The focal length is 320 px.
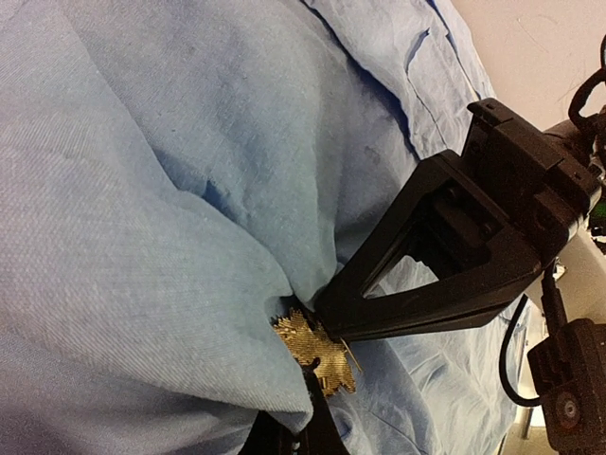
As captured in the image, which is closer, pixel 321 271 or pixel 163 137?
pixel 163 137

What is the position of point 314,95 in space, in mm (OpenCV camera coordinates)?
(10, -58, 139)

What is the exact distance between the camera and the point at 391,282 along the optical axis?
0.544 feet

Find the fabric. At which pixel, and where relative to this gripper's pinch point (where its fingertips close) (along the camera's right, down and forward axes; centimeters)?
(141, 236), offset (-3.1, -5.0, -3.2)

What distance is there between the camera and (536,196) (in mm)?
91

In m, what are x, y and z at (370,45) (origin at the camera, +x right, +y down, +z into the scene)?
(0.052, -0.119, 0.191)

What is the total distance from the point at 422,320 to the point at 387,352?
4.2 centimetres

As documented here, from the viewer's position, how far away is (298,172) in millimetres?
115

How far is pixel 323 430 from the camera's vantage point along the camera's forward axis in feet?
0.203

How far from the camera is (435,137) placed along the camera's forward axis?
24.2 centimetres

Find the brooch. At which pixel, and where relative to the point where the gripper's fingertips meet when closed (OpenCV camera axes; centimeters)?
(318,349), offset (0.9, -0.6, 1.8)

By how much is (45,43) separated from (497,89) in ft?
2.533

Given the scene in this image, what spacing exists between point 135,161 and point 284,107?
0.067 m

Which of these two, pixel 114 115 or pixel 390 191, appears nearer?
pixel 114 115

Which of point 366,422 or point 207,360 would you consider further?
point 366,422

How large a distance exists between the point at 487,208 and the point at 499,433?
1.413 feet

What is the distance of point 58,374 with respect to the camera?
0.062m

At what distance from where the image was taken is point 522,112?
1.898ft

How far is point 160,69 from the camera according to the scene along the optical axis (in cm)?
9.0
